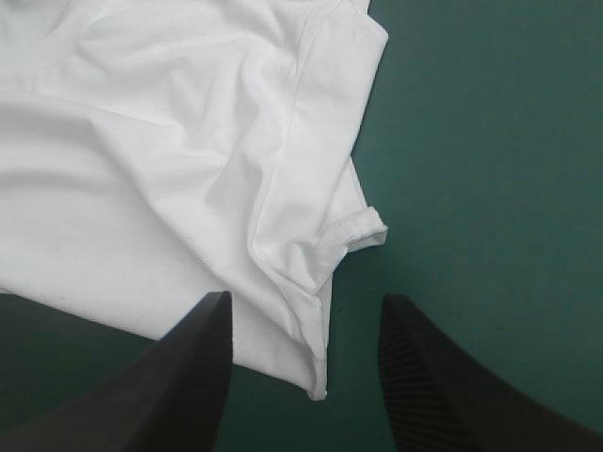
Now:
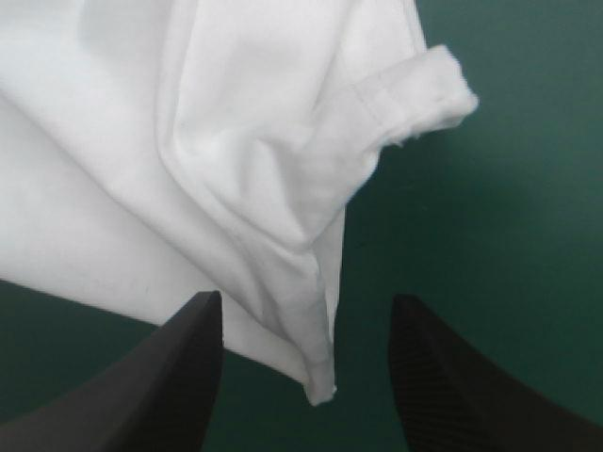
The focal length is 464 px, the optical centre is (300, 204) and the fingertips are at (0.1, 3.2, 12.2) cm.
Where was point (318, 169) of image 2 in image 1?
[322, 252]
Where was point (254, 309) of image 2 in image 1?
[287, 329]
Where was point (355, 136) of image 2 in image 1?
[338, 238]
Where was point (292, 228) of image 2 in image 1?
[310, 282]
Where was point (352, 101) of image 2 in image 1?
[336, 226]
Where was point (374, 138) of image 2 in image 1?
[346, 239]
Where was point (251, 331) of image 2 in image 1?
[278, 358]
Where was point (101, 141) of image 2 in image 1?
[212, 245]
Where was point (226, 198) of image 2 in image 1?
[278, 268]
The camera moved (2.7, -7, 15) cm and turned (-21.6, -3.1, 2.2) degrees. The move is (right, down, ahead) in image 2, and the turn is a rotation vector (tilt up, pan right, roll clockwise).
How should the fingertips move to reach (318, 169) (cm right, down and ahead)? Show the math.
In image 1: (322, 252)
Lens distortion: small
With the camera's turn undone = (322, 252) rotated by (21.6, 3.1, -2.2) degrees = (347, 72)
Disparity in y = 72 − 169 = -97 px
Pixels from centre = 72 − 204 = -132 px
Depth = (focal length × move down − pixels from centre × move ahead) ÷ disparity = (464 × (-7) − (-132) × 15) ÷ (-97) = (-3248 − (-1980)) ÷ (-97) = -1268 ÷ (-97) = 13.1 cm
Right of the camera = (x − centre x) × depth ÷ focal length = (318 − 300) × 13.1 ÷ 464 = 0.5 cm
Down from the camera = (y − centre y) × depth ÷ focal length = (169 − 204) × 13.1 ÷ 464 = -1.0 cm
From the fingertips = (right, down, depth) − fingertips = (0.5, -1.0, 13.1) − (0.1, 3.2, 12.2) = (0.4, -4.2, 0.9) cm
Is that point where the fingertips would close? no
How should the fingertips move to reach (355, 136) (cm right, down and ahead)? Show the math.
In image 1: (338, 238)
Lens distortion: small
With the camera's turn undone = (338, 238) rotated by (21.6, 3.1, -2.2) degrees = (364, 56)
Disparity in y = 56 − 136 = -80 px
Pixels from centre = 56 − 204 = -148 px
Depth = (focal length × move down − pixels from centre × move ahead) ÷ disparity = (464 × (-7) − (-148) × 15) ÷ (-80) = (-3248 − (-2220)) ÷ (-80) = -1028 ÷ (-80) = 12.8 cm
Right of the camera = (x − centre x) × depth ÷ focal length = (355 − 300) × 12.8 ÷ 464 = 1.5 cm
Down from the camera = (y − centre y) × depth ÷ focal length = (136 − 204) × 12.8 ÷ 464 = -1.9 cm
From the fingertips = (right, down, depth) − fingertips = (1.5, -1.9, 12.8) − (0.1, 3.2, 12.2) = (1.4, -5.1, 0.6) cm
Is that point where the fingertips would close? no
